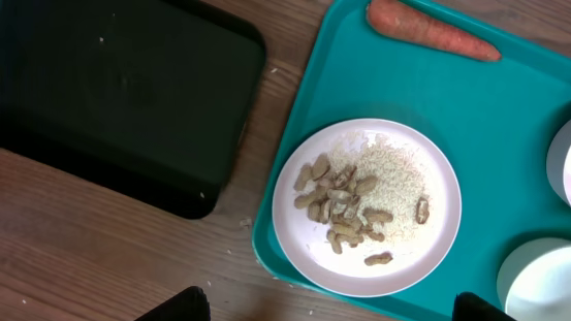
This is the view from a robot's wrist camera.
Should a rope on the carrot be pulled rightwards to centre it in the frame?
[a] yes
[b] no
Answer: b
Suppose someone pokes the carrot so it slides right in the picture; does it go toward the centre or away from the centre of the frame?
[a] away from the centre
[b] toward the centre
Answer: a
